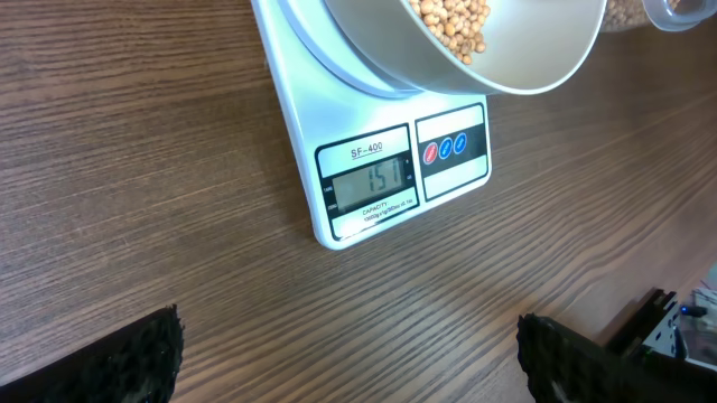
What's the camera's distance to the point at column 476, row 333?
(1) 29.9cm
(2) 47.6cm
1
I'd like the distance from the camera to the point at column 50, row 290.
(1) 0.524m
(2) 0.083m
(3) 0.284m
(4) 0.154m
4
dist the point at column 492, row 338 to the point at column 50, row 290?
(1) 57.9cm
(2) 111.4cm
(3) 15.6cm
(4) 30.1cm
4
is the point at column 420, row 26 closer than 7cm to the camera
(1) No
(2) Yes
1
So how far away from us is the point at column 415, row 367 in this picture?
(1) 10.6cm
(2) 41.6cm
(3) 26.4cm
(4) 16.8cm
3
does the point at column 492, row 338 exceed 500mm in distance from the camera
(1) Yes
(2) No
2
